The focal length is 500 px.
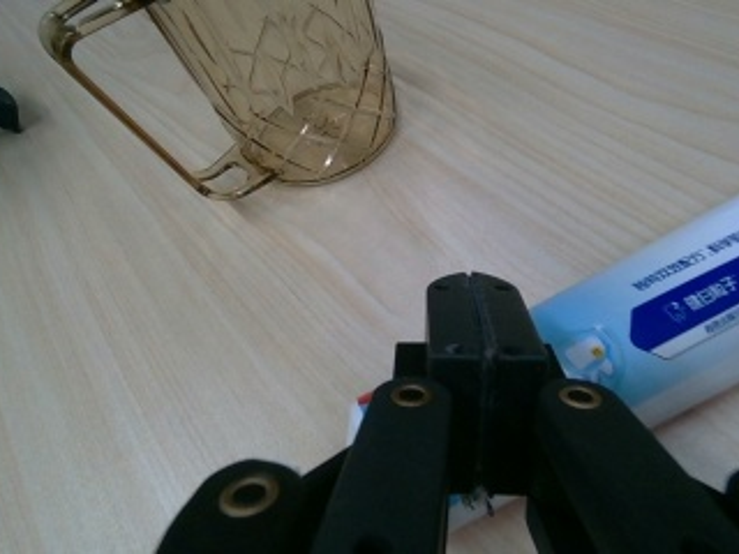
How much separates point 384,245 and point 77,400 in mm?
122

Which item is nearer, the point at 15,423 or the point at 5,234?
the point at 15,423

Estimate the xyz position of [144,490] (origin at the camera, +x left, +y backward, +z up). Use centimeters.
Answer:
(6.9, -16.1, -6.6)

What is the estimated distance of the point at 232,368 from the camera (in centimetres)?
17.7

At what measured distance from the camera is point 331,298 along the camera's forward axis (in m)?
0.181

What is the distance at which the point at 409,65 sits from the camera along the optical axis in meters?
0.246

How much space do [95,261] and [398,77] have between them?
160mm

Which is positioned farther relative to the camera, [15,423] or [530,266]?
[15,423]

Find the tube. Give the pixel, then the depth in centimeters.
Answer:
(737,287), 11.6 centimeters

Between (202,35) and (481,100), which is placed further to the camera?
(481,100)

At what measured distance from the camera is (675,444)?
0.412 feet

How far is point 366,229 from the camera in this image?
195 mm

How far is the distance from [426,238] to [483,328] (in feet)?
0.340

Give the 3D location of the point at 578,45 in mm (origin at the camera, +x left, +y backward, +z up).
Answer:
(-97, -223, 108)

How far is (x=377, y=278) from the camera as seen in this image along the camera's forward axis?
0.594 ft

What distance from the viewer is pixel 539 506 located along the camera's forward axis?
2.76 inches

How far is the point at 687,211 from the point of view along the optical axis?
16.2cm

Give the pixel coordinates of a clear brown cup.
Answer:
(275, 79)

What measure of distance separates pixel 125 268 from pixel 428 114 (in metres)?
0.145
